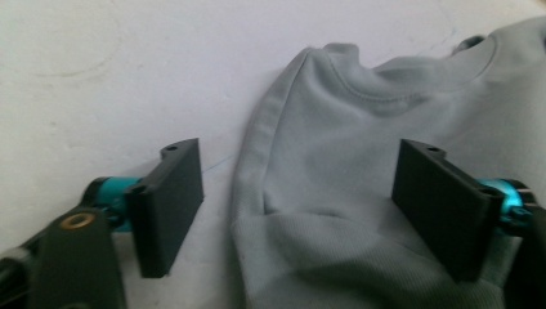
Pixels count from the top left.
**Tell me how far into the scene the spot at [189, 135] sits, measured from the camera.
a. 2 in b. 4 in c. 3 in**
b. 4 in

**Find the real distance, not the image one, between the spot at [216, 222] and the spot at [320, 26].
a. 3 in b. 10 in c. 6 in d. 2 in**
c. 6 in

**How far do you reckon the spot at [189, 135] is from the spot at [138, 40]?
a. 1 in b. 2 in**
b. 2 in

**How far is the spot at [235, 52] from where the picture was taken?
a. 6 in b. 9 in**
a. 6 in

